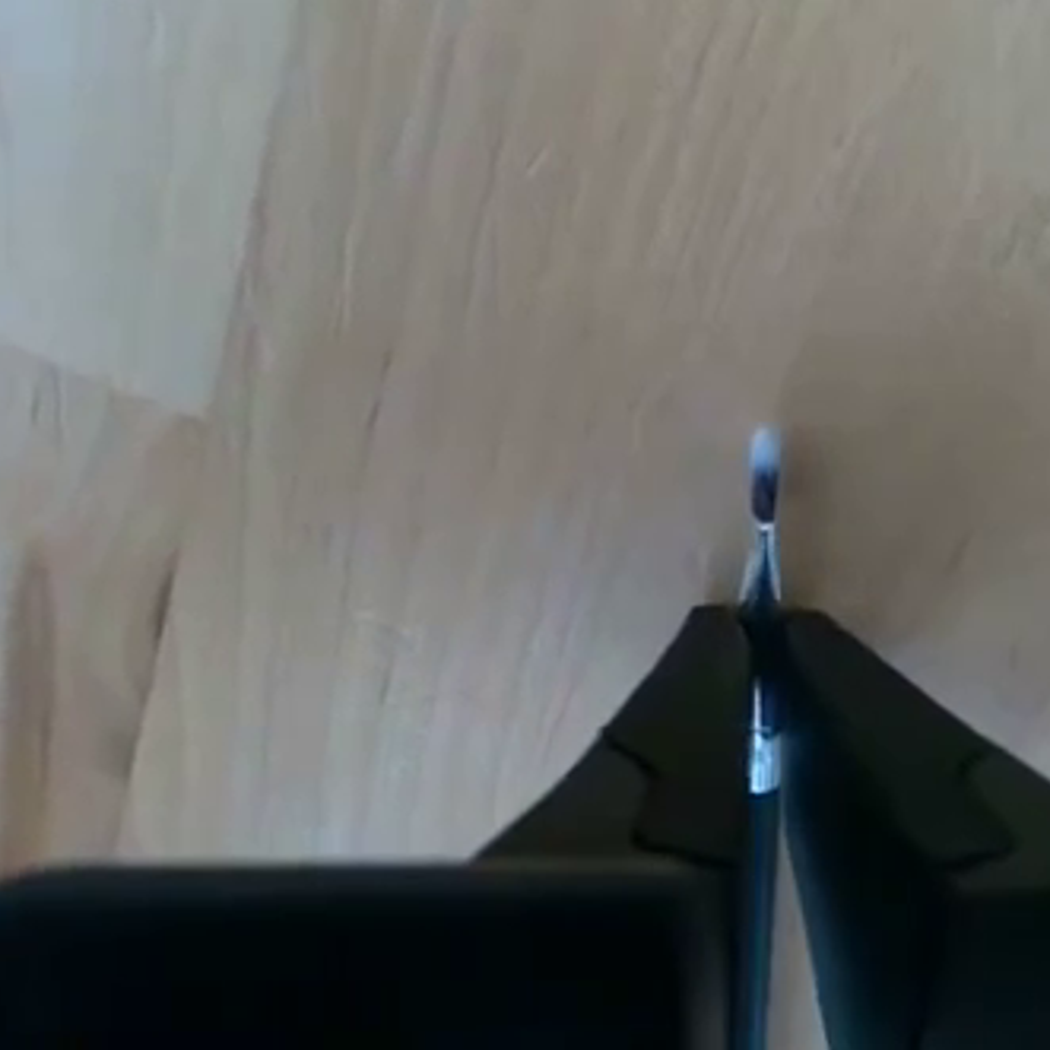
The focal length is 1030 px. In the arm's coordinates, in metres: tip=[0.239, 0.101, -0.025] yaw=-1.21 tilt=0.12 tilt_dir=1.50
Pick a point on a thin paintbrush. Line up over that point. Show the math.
Thin paintbrush: pixel (762, 518)
Where the gripper would land: (773, 652)
Error right in the picture ≈ -0.001 m
Error up in the picture ≈ 0.017 m
Picture right, in the arm's axes = (cos(yaw), sin(yaw)) = (cos(-1.21), sin(-1.21)) = (0.353, -0.936)
Picture up, in the arm's axes = (-sin(yaw), cos(yaw)) = (0.936, 0.353)
Move = error right * picture right + error up * picture up = -0.001 * (0.353, -0.936) + 0.017 * (0.936, 0.353) = (0.016, 0.007) m
Goal = tip + move = (0.239, 0.101) + (0.016, 0.007) = (0.255, 0.108) m
Length of the move = sqrt(0.016^2 + 0.007^2) = 0.017 m
Lined up already (within 0.02 m)? 0.017 < 0.02, so yes
